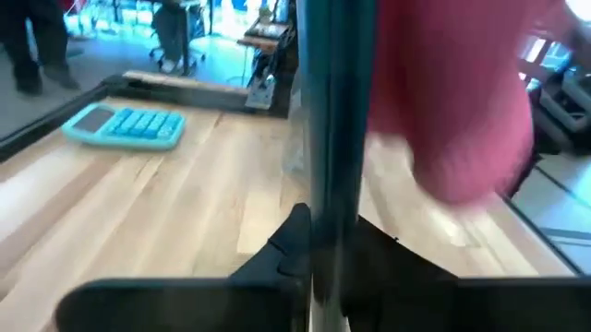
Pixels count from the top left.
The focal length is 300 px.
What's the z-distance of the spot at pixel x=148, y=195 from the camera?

37.2 centimeters

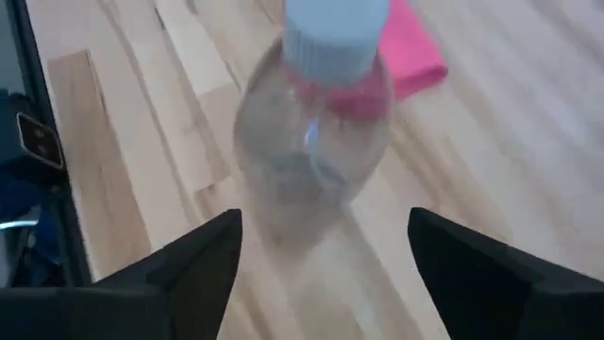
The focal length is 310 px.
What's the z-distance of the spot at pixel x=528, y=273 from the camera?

6.3 centimeters

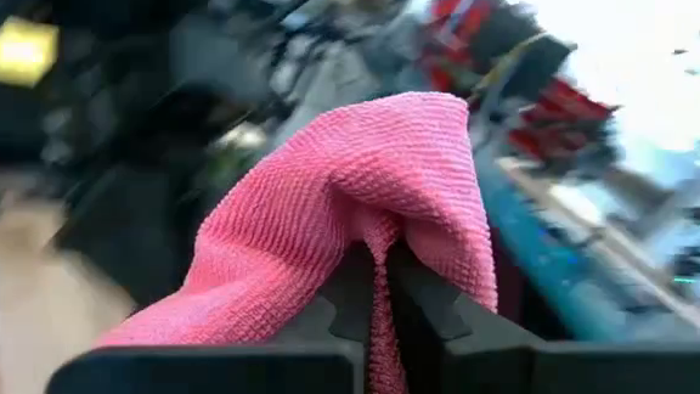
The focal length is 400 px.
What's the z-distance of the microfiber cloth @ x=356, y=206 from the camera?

9.2 centimeters

